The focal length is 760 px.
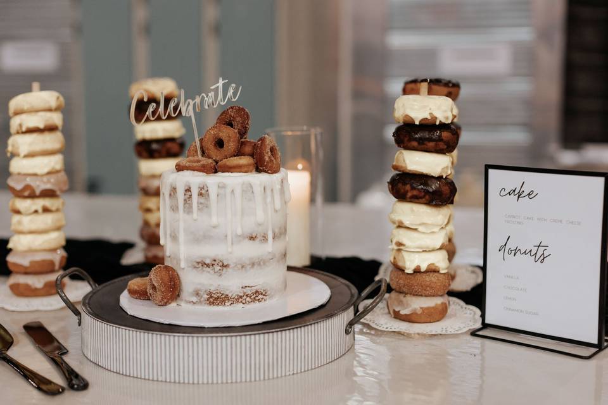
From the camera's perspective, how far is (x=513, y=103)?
12.4 feet

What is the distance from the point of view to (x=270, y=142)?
1.11 m

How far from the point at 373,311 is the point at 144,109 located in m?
0.64

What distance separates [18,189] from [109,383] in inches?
19.6

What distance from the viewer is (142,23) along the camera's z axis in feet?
14.0

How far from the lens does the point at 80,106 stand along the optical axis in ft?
14.6

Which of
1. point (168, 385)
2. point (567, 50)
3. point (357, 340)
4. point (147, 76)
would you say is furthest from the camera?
point (147, 76)

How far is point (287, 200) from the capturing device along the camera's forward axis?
114 centimetres

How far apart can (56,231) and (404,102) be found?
67 cm

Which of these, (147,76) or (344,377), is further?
(147,76)

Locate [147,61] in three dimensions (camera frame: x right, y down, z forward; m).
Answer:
(-0.88, -0.80, 4.31)

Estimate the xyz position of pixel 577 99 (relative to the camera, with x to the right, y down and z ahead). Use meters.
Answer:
(1.32, -0.50, 3.67)

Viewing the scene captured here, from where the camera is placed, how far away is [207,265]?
1075 mm

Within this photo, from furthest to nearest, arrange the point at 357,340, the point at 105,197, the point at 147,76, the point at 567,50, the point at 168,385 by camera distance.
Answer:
the point at 147,76 → the point at 567,50 → the point at 105,197 → the point at 357,340 → the point at 168,385

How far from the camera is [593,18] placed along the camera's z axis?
360cm

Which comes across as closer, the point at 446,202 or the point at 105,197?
the point at 446,202

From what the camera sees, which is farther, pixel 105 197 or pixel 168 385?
pixel 105 197

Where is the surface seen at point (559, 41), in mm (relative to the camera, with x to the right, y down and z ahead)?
(1208, -762, 3598)

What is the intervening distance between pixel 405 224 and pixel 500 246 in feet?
0.48

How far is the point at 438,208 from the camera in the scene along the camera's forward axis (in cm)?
116

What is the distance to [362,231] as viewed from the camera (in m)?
1.99

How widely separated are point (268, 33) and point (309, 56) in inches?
12.9

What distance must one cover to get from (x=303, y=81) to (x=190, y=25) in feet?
2.45
